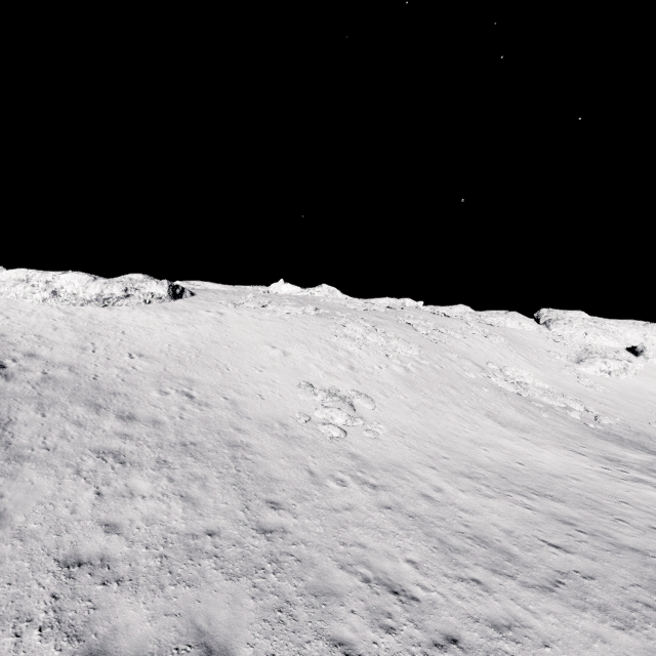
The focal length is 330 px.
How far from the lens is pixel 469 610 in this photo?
7.50 metres

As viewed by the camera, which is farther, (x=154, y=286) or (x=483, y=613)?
(x=154, y=286)

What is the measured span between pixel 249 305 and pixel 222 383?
1505cm

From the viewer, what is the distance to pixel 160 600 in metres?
6.35

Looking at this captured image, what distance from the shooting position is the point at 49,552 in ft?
22.1

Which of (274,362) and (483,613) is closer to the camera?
(483,613)

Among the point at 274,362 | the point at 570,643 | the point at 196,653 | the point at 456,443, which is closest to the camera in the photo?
the point at 196,653

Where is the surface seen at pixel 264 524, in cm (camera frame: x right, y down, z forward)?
(-172, 536, 895)

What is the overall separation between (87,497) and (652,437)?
35951 millimetres

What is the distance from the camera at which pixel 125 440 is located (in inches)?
438

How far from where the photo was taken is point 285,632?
6223 mm

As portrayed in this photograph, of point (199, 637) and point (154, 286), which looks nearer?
point (199, 637)

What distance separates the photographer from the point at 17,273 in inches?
977

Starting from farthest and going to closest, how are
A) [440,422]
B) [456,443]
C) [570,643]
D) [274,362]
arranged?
1. [274,362]
2. [440,422]
3. [456,443]
4. [570,643]

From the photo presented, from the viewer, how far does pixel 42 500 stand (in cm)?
794

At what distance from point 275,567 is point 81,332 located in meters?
19.2

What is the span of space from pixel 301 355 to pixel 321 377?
10.3 feet

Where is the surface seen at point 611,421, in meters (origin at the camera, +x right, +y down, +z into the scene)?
(23.11, 7.65, 26.75)

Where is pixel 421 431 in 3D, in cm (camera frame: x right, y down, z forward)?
(493, 541, 1723)

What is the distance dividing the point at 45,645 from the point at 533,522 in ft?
44.1

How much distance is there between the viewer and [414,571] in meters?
8.34

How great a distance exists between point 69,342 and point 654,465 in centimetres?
3405

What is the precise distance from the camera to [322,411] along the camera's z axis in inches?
629
